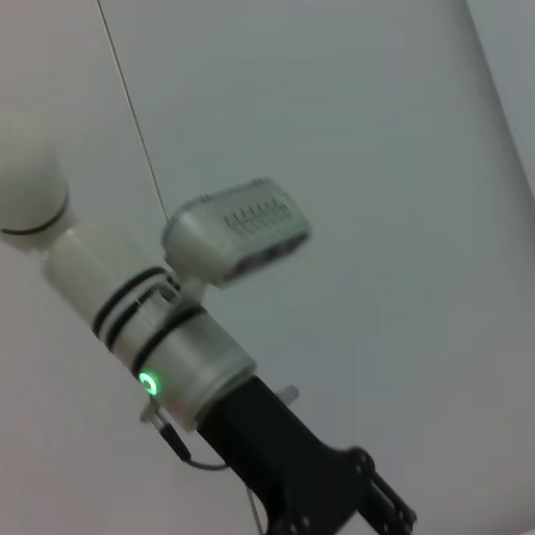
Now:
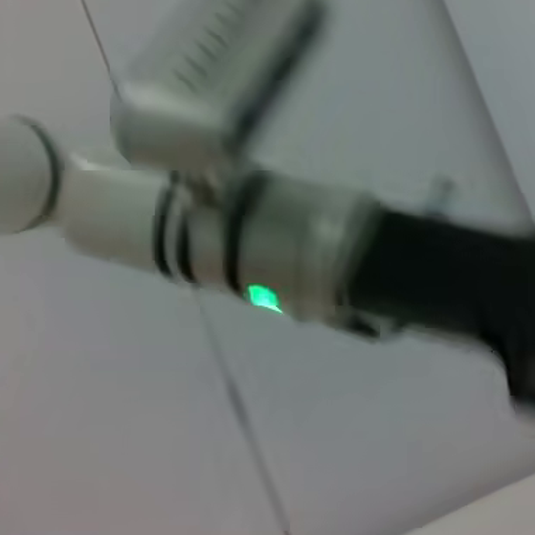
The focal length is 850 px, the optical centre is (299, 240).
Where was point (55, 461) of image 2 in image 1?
[30, 493]
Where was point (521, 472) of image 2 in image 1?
[517, 528]
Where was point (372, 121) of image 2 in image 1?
[378, 154]
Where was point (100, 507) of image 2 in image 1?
out of view
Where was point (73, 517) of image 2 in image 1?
out of view
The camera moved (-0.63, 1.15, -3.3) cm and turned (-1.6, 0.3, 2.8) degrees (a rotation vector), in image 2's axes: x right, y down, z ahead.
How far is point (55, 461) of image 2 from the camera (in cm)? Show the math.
Same point in image 1: (30, 493)
Lens distortion: small
Without the rotation = (30, 493) rotated by (1.6, -0.3, -2.8) degrees = (39, 481)
Parallax in y = 481 - 461 = 20 px
Pixels from centre = 481 - 240 = 241 px
Depth = (focal length * move down - pixels from centre * move ahead) / parallax = (850 * 1.15 - 241 * (-3.3)) / 20 = (977.5 - (-795.3)) / 20 = 1772.8 / 20 = 88.6 cm
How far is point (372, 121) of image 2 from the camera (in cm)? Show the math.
Same point in image 1: (378, 154)
Lens distortion: small
Without the rotation = (378, 154) rotated by (1.6, -0.3, -2.8) degrees = (369, 126)
Parallax in y = 126 - 121 = 5 px, too small to triangulate
Estimated depth ~ 99.1 cm
